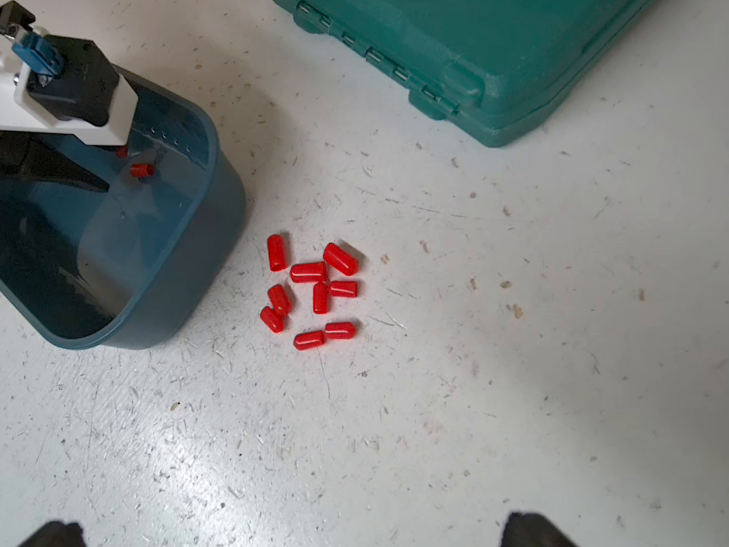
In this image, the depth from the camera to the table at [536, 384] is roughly 247 mm.
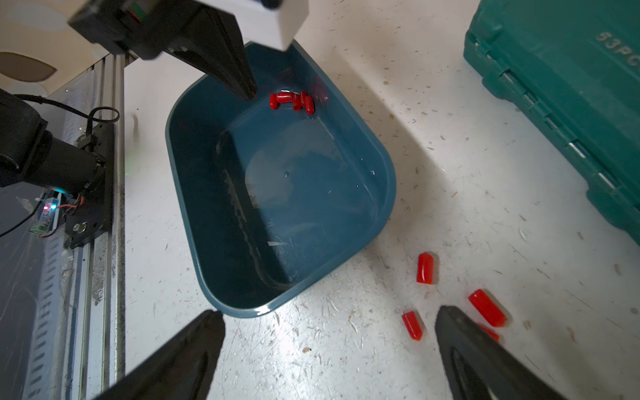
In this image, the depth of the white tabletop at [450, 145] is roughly 211 mm.
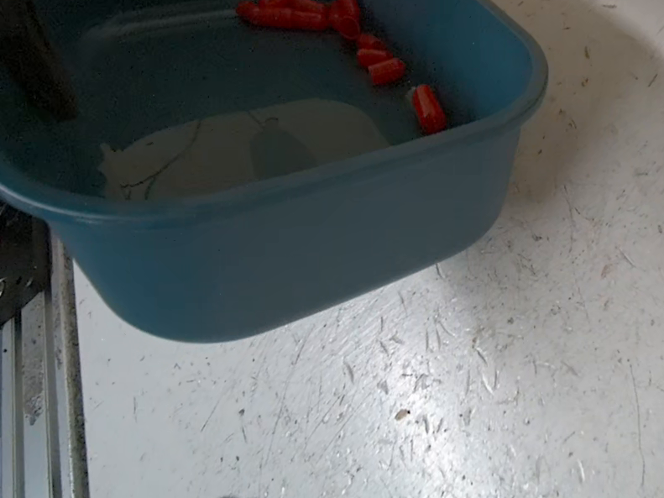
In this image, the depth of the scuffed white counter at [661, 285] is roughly 193 mm.
